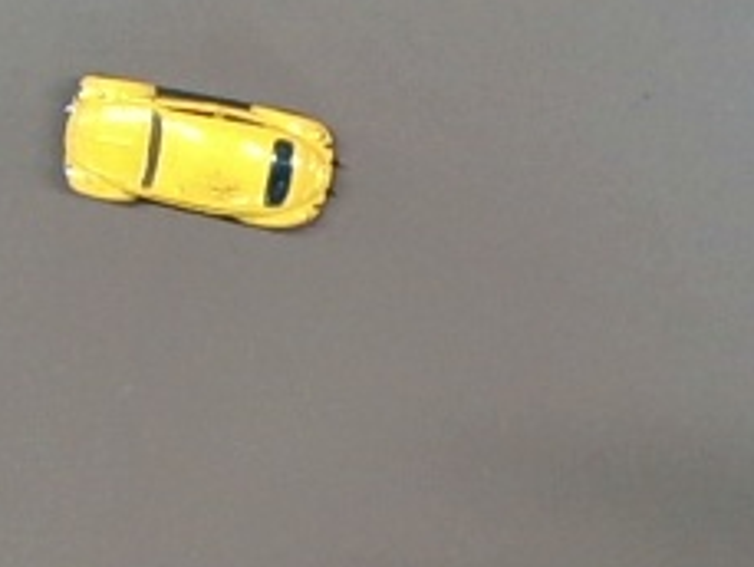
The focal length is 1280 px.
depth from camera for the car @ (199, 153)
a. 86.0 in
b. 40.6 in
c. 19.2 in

c. 19.2 in

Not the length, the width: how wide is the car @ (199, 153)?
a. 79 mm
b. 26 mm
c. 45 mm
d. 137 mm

c. 45 mm

